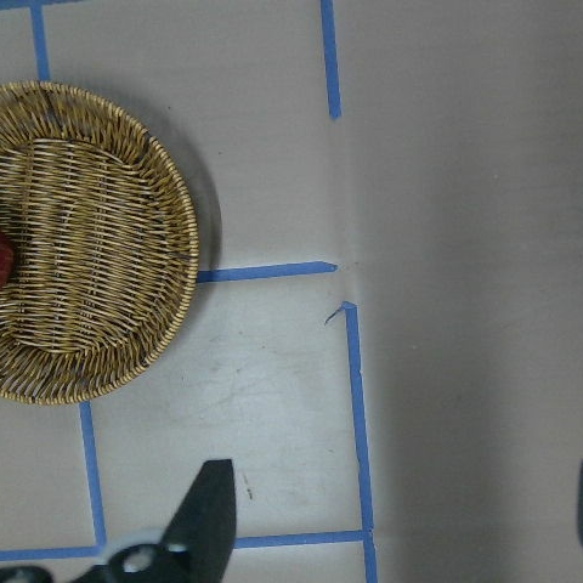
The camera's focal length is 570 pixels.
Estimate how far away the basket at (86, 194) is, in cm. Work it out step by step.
Real size ≈ 24.2 cm
Edge pixels: (77, 88), (77, 401)
Apparent size = 401 - 88 = 313 px
Distance = focal length · real size / apparent size = 570 · 24.2 / 313 = 44.1 cm
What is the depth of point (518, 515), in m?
0.493
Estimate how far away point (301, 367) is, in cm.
48.2
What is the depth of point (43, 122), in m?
0.450
